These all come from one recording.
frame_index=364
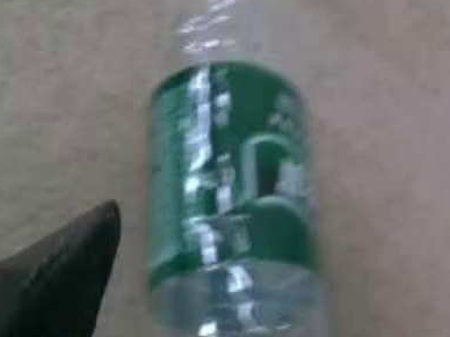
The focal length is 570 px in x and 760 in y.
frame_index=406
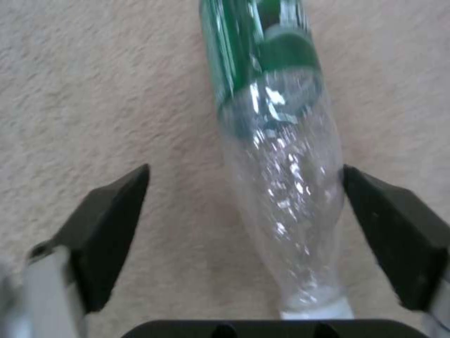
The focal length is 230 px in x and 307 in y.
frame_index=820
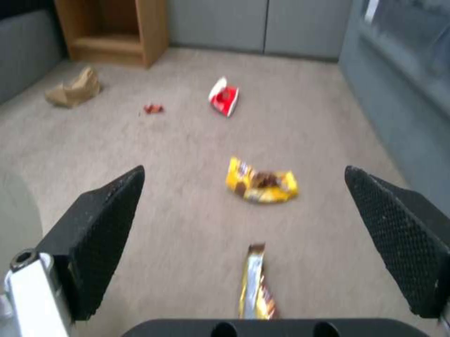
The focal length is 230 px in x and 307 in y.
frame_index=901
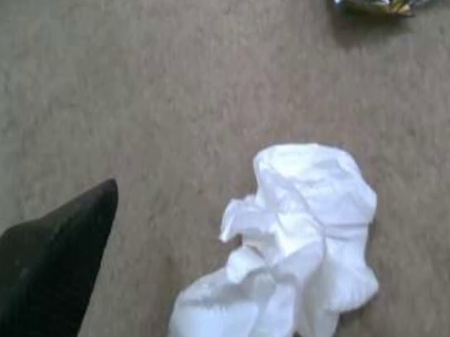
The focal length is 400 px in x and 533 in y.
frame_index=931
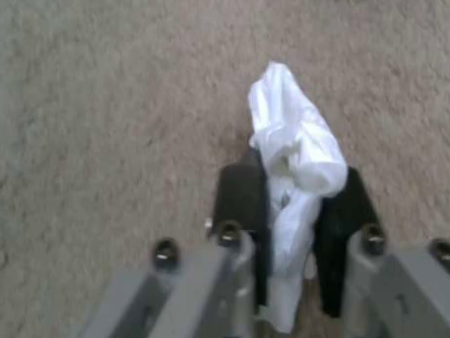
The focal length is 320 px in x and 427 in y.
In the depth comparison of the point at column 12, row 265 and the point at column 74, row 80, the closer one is the point at column 12, row 265.
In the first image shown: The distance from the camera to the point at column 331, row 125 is 26 centimeters.
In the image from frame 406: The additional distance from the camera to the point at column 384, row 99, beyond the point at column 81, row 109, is 3 centimeters.
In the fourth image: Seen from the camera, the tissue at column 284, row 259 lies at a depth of 13 centimeters.
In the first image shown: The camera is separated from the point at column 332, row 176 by 24 centimeters.
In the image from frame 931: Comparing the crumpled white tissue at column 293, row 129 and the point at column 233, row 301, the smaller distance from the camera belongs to the point at column 233, row 301.
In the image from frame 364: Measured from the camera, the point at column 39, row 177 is 22 centimeters away.
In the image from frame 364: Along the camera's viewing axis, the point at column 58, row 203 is 22 centimeters out.
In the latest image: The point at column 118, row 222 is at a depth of 12 centimeters.
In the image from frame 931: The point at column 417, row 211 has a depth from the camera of 12 centimeters.
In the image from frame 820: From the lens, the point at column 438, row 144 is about 48 centimeters away.
